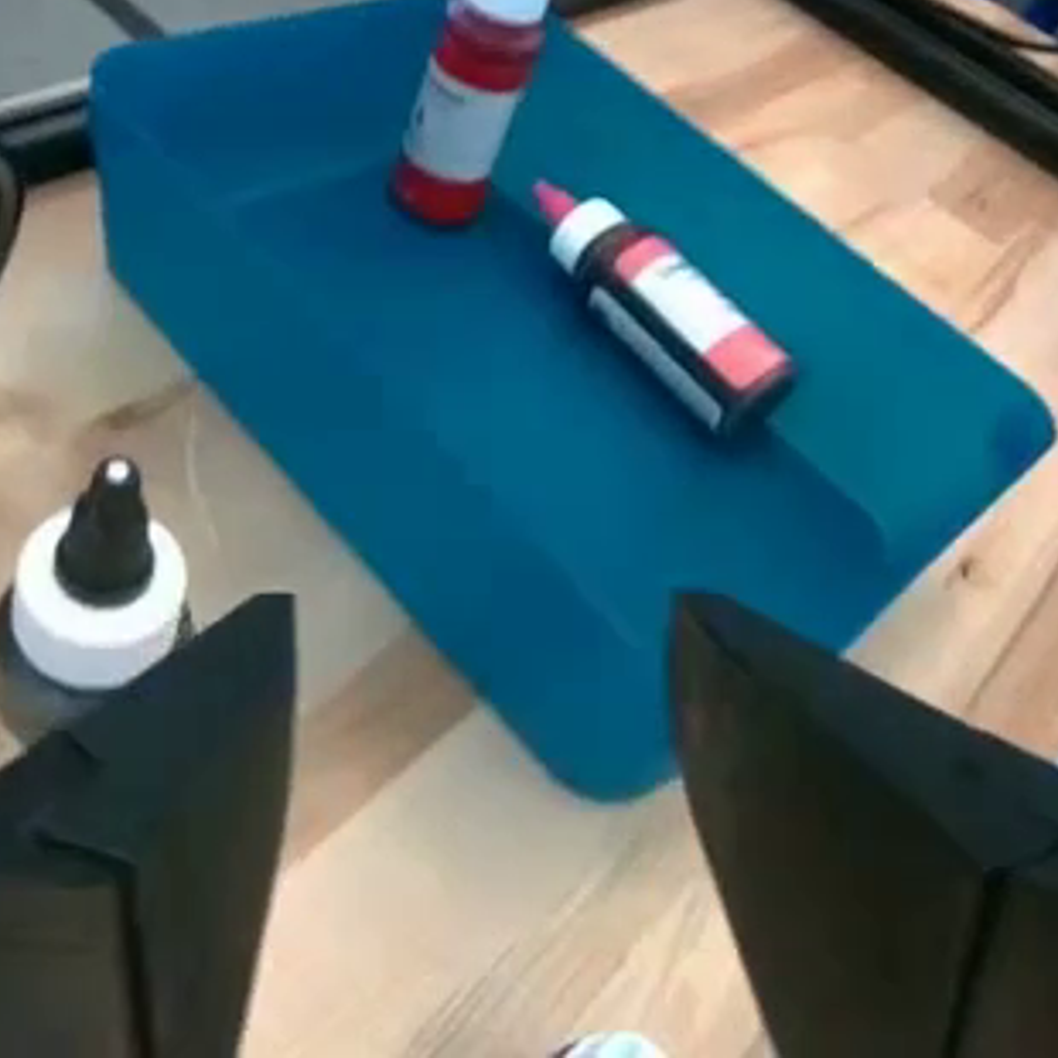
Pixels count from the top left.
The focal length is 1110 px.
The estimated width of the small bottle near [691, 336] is 1.3 in.
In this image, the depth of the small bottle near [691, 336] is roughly 14.5 in.
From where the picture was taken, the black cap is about 6.3 in away.
